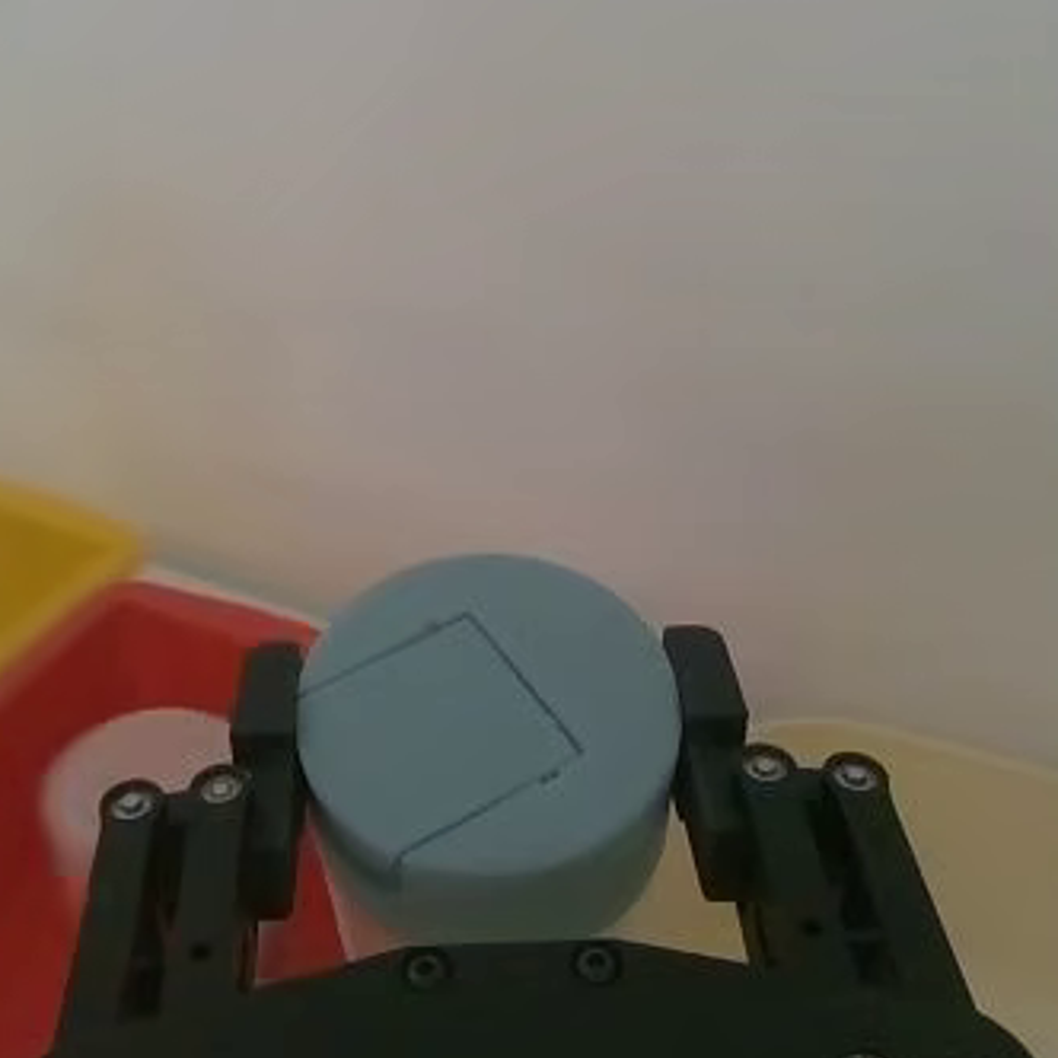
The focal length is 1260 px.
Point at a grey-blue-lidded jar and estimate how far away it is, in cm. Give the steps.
Location: (489, 702)
Edge pixels: (301, 748), (677, 748)
Apparent span = 677 - 301 = 376 px
True span ~ 4.6 cm
Distance from the camera = focal length * true span / apparent span = 1260 * 4.6 / 376 = 15.4 cm
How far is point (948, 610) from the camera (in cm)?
37.4
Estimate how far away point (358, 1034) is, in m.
0.106
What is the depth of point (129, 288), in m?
0.470
